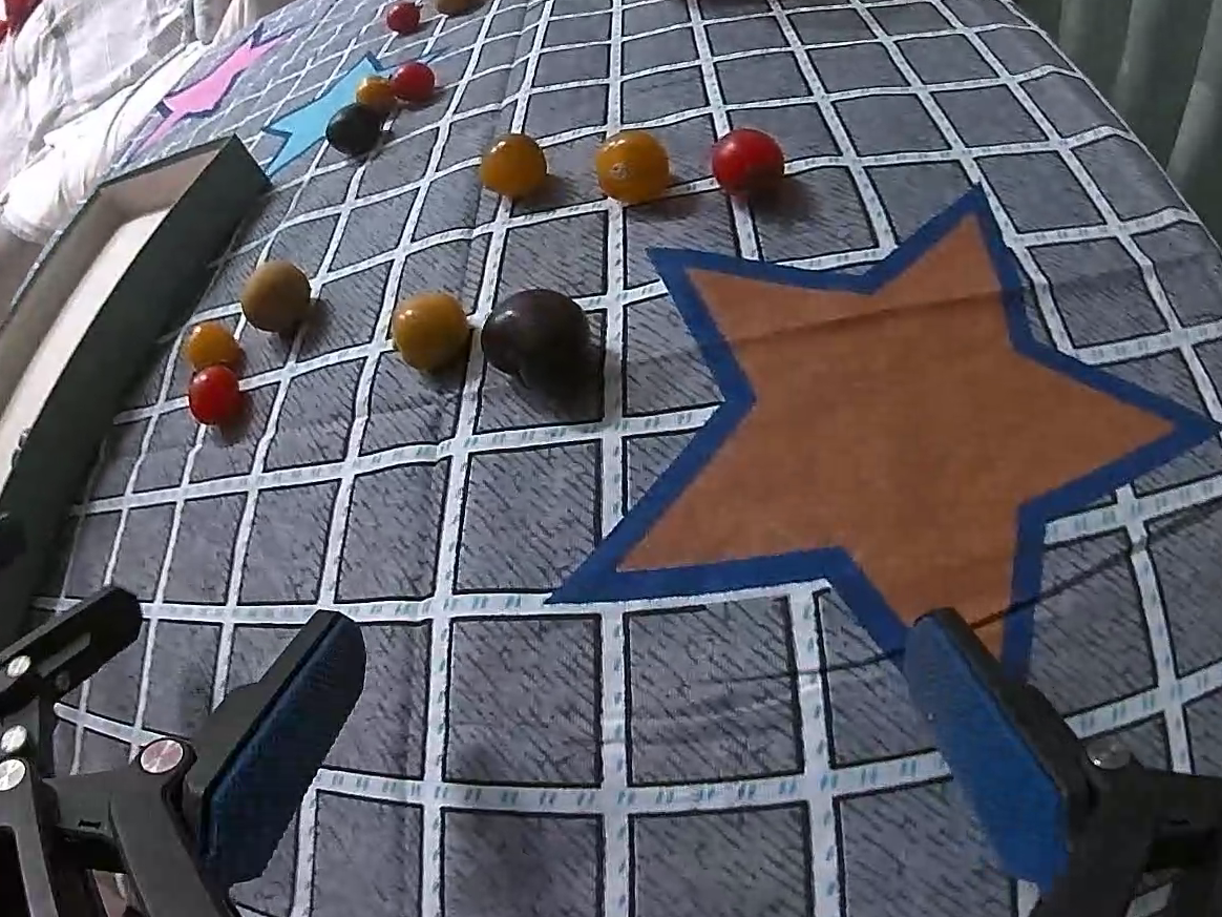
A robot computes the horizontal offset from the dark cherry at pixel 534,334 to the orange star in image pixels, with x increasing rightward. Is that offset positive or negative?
Positive.
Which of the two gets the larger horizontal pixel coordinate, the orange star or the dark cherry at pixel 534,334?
The orange star.
